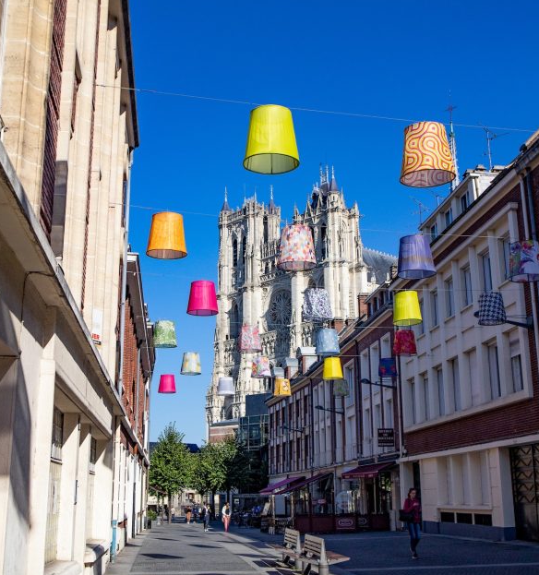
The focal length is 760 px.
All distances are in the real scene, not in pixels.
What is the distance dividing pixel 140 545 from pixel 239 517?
34.4 meters

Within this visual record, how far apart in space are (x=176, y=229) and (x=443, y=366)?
49.5 ft

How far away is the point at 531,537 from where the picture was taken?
71.6ft

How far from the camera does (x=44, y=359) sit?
7.89m

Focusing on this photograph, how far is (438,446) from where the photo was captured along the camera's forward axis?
2847 cm

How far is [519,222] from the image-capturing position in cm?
2269

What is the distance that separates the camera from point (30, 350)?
23.6ft

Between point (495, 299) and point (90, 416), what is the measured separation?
1312 cm

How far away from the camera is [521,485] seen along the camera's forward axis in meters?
22.4

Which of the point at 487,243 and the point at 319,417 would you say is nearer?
the point at 487,243

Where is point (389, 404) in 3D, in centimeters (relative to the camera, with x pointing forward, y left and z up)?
(3617, -574, -558)

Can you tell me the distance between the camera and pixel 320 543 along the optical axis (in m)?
14.0

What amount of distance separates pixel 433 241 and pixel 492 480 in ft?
30.9

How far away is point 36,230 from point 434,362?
2539 centimetres

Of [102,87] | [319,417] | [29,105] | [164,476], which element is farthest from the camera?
[164,476]

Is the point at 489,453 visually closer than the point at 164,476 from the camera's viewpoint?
Yes

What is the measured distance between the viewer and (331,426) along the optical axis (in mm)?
47954

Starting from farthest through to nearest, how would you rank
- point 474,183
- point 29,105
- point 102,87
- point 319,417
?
point 319,417 → point 474,183 → point 102,87 → point 29,105

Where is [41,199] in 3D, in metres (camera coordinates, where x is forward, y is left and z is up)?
(8.16, 2.44, 0.94)

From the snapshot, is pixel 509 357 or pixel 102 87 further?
pixel 509 357

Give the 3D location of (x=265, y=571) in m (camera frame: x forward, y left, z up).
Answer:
(16.03, 0.09, -6.00)

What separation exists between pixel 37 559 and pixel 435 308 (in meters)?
24.0

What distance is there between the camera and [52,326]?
313 inches
